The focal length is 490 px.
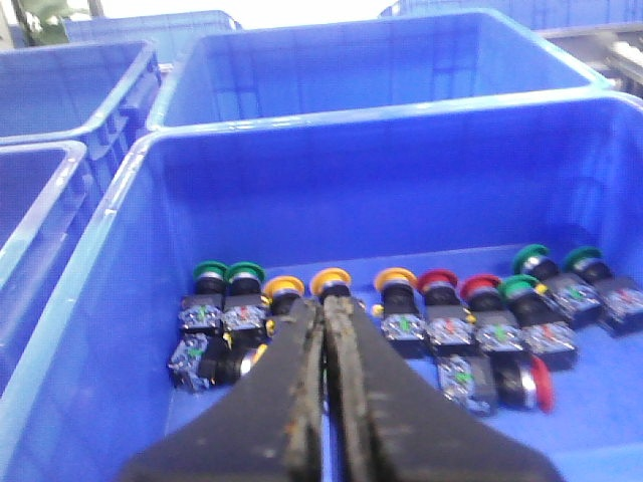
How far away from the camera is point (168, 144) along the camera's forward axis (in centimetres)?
42.3

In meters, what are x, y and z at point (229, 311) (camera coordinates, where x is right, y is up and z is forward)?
(-0.081, -0.081, 0.429)

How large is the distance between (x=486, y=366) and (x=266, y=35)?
517 mm

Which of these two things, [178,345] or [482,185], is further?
[482,185]

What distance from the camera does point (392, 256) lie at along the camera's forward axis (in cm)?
51.9

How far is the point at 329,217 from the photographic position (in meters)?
0.485

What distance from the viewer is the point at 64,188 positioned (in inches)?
14.55

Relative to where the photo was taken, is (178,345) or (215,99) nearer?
(178,345)

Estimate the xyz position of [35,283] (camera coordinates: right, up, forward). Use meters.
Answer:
(-0.179, -0.041, 0.310)

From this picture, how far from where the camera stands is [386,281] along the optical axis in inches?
17.83

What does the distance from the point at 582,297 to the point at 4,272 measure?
427 millimetres

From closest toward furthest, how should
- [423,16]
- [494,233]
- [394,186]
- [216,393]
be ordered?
[216,393]
[394,186]
[494,233]
[423,16]

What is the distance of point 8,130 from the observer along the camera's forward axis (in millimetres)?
716

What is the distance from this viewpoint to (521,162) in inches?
18.34

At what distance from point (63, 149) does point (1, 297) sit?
6.77 inches

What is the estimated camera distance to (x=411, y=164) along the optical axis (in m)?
0.458

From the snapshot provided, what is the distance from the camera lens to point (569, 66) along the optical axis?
498 millimetres

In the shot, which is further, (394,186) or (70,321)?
(394,186)

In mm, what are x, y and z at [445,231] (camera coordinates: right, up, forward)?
(126, -13, 505)

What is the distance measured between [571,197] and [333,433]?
1.515 ft

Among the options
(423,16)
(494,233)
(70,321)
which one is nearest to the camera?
(70,321)

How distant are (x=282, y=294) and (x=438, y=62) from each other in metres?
0.456

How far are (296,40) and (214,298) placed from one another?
0.408 meters
